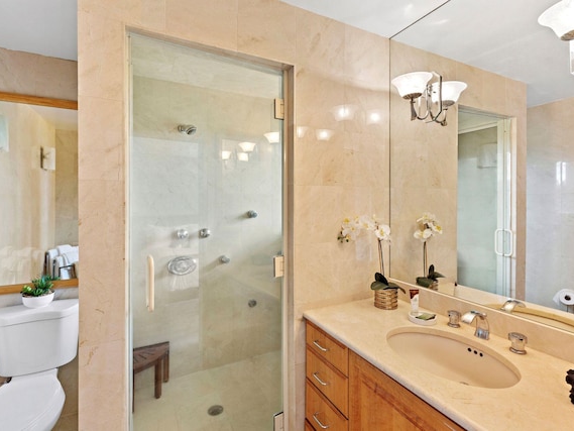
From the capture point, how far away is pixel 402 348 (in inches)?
52.0

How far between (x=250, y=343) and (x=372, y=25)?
6.56ft

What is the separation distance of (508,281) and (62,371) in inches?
108

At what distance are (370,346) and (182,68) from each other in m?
1.52

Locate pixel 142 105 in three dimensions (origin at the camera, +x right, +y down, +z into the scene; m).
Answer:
(-0.66, -0.50, 1.30)

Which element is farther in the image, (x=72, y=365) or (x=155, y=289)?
(x=72, y=365)

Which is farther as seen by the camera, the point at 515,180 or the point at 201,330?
the point at 201,330

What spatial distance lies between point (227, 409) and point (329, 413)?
57cm

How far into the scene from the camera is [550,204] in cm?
113

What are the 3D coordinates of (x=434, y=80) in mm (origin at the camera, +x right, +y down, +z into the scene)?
(832, -764, 1602)

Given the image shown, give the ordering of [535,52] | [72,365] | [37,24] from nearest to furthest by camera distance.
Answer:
[535,52] < [37,24] < [72,365]

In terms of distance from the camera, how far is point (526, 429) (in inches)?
27.7

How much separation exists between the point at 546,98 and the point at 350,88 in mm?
916

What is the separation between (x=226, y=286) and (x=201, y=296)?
0.14m

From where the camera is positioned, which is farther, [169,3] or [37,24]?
[37,24]

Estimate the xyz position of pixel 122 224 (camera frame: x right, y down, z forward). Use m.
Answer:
(-0.69, 0.04, 1.18)

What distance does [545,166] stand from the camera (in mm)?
1139

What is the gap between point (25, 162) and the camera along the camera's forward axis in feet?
6.12

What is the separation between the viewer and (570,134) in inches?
42.3

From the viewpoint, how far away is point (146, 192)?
131 centimetres

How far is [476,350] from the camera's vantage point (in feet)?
3.84

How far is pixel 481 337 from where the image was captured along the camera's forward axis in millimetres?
1196

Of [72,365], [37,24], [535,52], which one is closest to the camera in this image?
[535,52]
